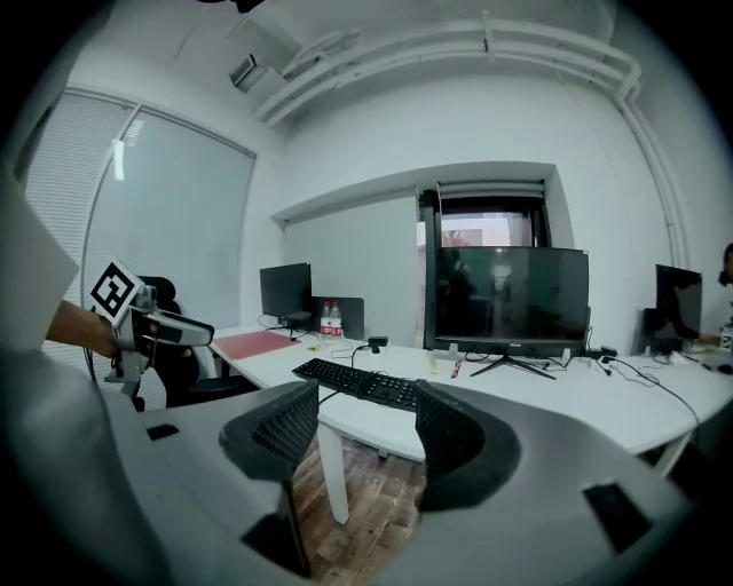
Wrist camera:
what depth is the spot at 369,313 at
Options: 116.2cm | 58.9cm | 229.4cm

116.2cm

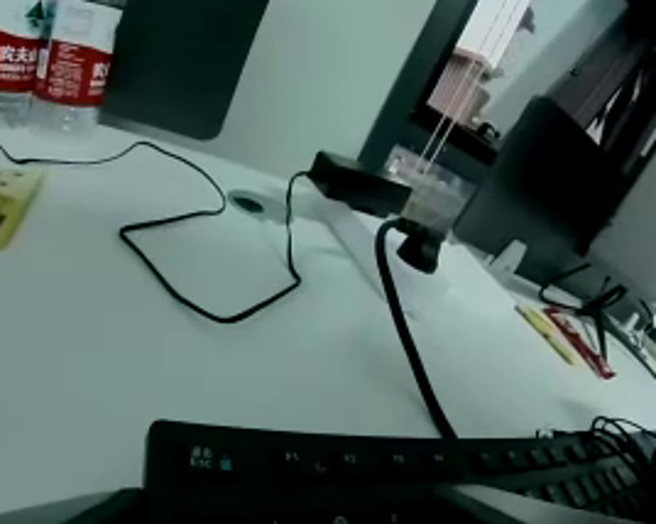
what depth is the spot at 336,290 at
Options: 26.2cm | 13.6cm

26.2cm

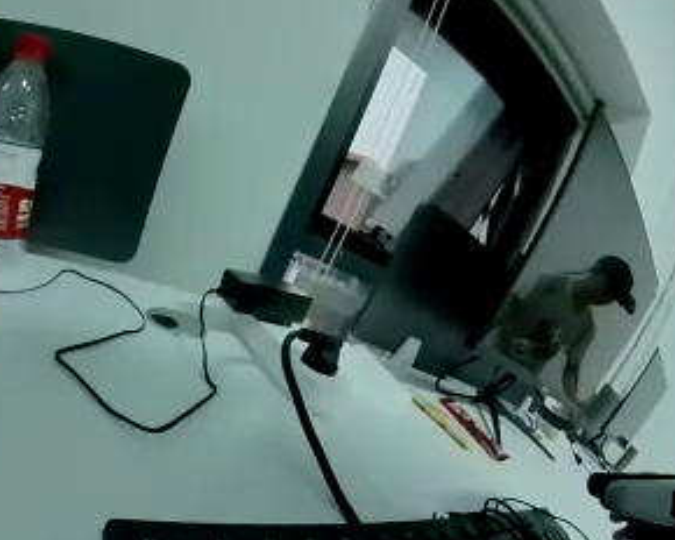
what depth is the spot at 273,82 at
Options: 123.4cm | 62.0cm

62.0cm

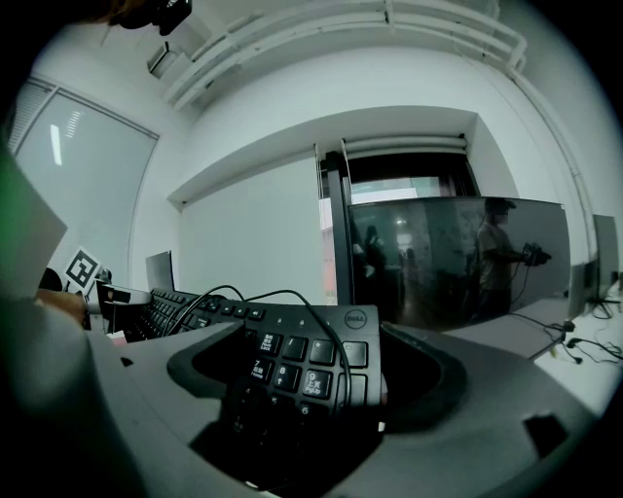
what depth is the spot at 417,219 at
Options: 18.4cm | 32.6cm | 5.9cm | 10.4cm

18.4cm

